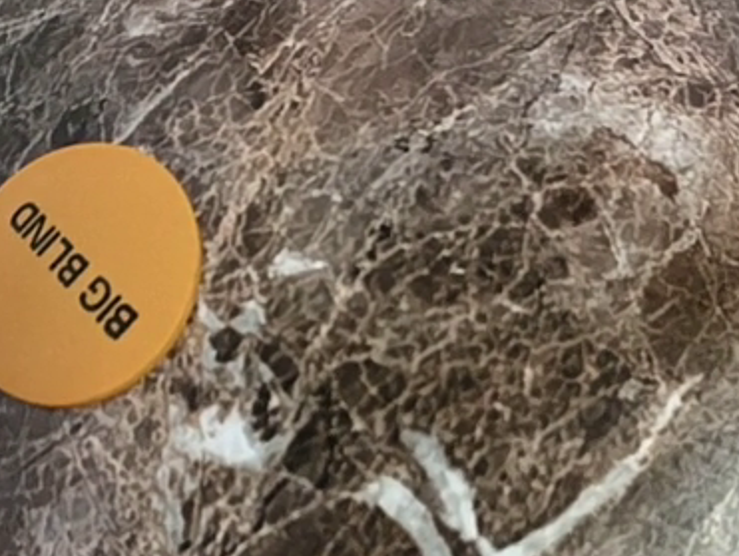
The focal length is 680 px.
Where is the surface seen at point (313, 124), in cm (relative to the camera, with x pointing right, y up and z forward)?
(-1.0, 2.8, 12.3)

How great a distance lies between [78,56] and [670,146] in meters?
0.121

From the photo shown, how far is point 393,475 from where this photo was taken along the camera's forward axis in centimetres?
10.2

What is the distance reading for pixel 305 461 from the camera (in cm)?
10.3

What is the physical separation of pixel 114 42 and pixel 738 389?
5.44 inches

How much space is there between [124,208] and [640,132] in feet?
0.313

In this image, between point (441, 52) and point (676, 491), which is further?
point (441, 52)

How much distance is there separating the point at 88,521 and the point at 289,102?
0.082 m

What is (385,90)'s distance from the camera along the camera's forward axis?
0.125 metres

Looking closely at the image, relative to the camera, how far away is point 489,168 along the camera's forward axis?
0.119 m

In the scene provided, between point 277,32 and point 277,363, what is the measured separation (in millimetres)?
67

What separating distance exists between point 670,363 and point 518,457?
0.101ft

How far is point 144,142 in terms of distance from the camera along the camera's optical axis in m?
0.124

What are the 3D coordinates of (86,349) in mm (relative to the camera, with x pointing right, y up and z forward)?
(-47, -11, 107)

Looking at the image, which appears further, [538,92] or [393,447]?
[538,92]

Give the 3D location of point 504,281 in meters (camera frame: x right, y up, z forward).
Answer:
(0.022, -0.001, 0.112)

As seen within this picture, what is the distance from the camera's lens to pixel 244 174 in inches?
4.74

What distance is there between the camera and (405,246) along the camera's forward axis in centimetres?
11.5

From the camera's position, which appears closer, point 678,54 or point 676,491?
point 676,491

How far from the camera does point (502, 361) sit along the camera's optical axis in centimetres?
10.8

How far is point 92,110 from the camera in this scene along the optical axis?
12.7 centimetres
